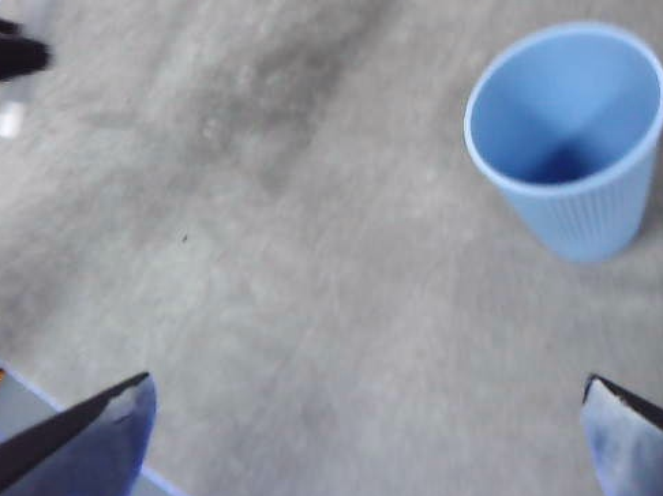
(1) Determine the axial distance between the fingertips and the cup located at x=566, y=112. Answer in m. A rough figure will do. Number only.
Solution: 0.21
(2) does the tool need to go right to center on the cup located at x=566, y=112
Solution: yes
